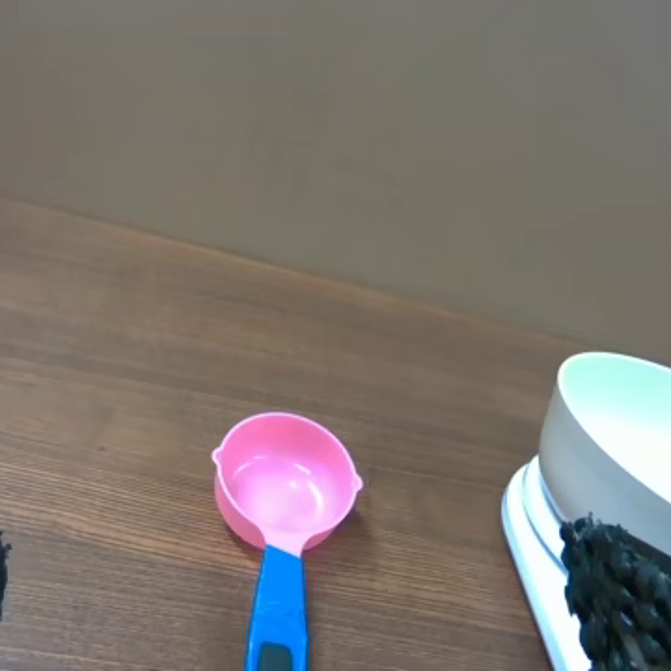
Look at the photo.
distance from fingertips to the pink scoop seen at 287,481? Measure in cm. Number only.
24.4

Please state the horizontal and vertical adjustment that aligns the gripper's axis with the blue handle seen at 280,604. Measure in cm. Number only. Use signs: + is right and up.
(-0.7, -14.2)

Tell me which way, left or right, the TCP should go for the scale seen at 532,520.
right

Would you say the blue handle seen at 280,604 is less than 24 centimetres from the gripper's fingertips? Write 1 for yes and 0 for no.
1

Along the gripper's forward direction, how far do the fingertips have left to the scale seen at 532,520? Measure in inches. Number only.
7.3

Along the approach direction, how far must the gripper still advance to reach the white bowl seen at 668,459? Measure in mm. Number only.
239

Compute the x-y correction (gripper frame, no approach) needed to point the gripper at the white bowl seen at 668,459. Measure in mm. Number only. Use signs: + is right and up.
(235, -165)

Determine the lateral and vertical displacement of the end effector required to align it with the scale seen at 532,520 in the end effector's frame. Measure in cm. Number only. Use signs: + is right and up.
(13.0, -16.6)

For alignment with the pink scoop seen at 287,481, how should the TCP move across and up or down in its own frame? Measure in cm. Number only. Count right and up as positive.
(-0.6, -14.6)

